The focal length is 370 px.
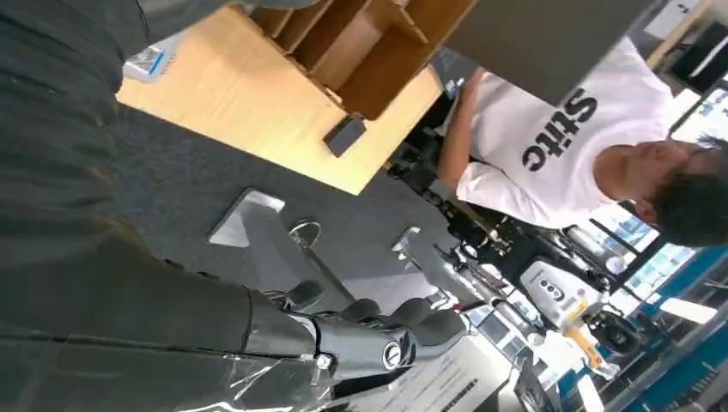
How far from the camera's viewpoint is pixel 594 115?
2.840ft

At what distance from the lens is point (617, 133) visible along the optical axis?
0.847 metres

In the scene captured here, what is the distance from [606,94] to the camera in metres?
0.855

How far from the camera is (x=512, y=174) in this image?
3.290 feet

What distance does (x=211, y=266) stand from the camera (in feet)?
6.018
